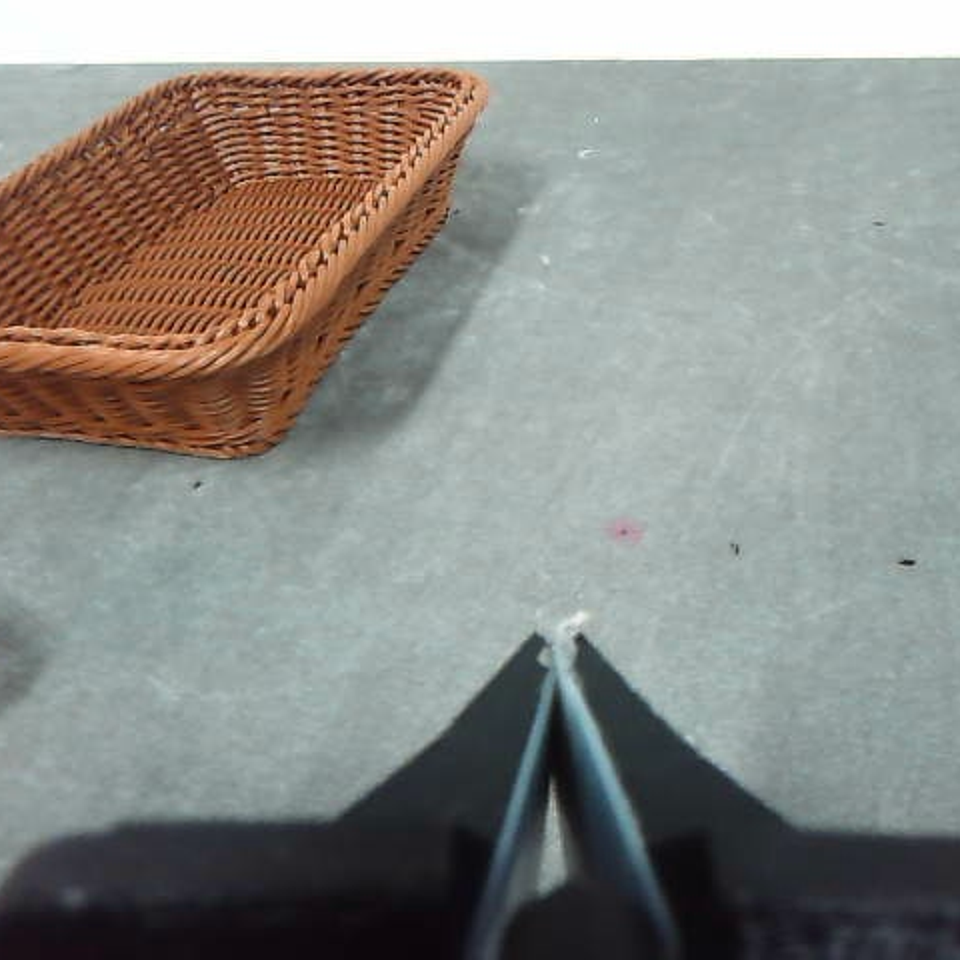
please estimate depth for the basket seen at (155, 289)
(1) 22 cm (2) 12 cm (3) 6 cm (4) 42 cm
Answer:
4
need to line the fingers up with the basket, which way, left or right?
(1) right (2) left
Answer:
2
